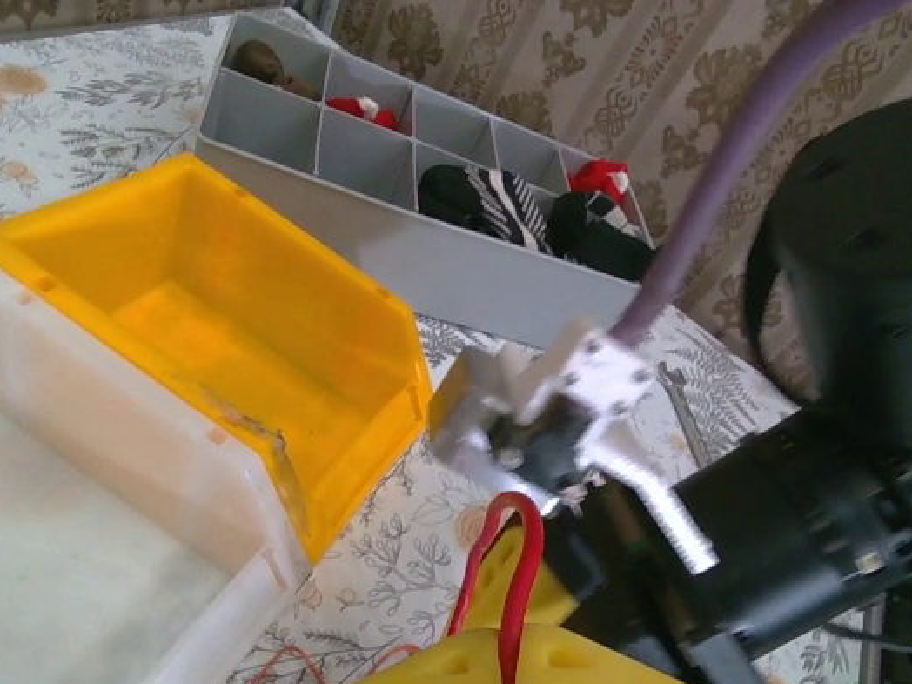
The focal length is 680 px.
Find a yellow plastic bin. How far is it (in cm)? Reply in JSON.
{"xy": [166, 261], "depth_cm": 36.7}
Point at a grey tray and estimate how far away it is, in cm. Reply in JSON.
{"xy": [460, 284], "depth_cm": 43.8}
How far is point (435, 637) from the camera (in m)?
0.329
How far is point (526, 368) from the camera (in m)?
0.175
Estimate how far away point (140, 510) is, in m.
0.299
